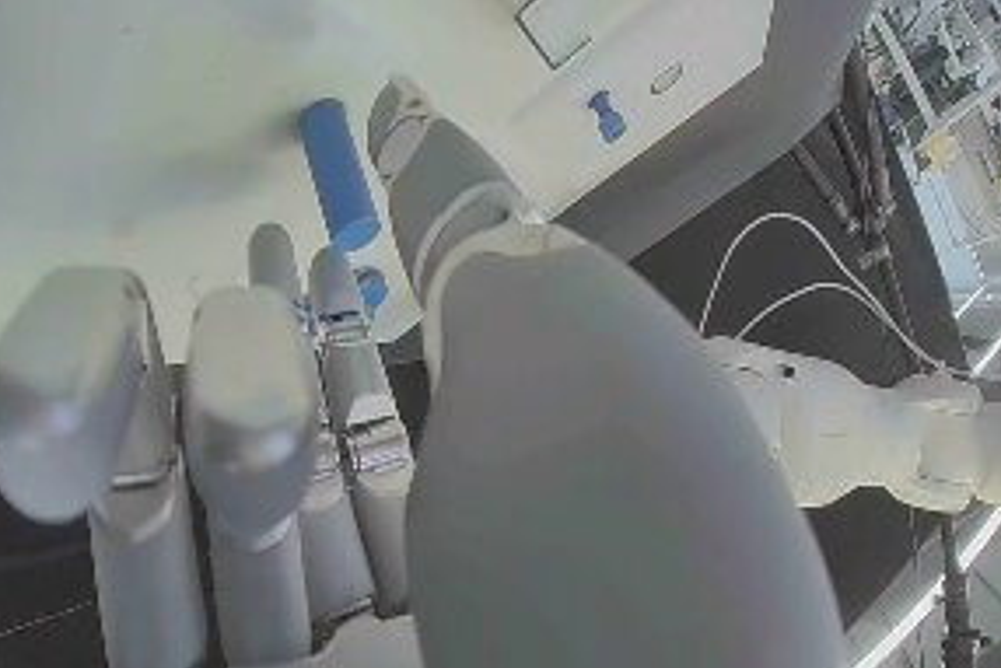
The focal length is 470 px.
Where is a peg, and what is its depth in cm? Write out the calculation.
Position in the image: (341, 176)
Edge pixels: (314, 102), (359, 245)
Span in pixels = √((359 − 314)² + (245 − 102)²) = 150 px
Actual span ≈ 4.2 cm
Distance from the camera = focal length × actual span / span in pixels = 470 × 4.2 / 150 = 13.2 cm
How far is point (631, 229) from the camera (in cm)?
53.6
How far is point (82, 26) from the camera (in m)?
0.08
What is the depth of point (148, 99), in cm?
11.3
